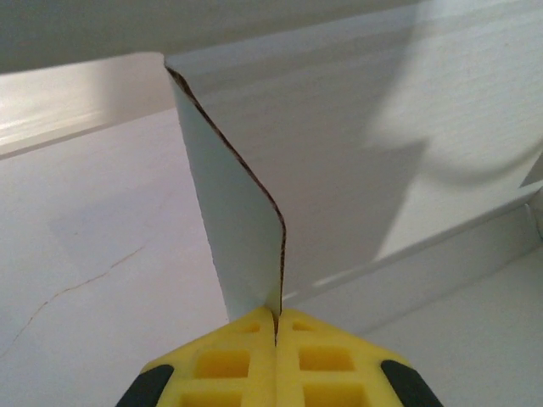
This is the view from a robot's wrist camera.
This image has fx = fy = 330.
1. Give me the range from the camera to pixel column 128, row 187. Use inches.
12.6 inches from the camera.
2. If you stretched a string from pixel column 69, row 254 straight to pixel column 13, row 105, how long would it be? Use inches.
It comes to 11.4 inches.
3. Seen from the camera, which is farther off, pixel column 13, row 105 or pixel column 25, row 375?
I'd go with pixel column 13, row 105.
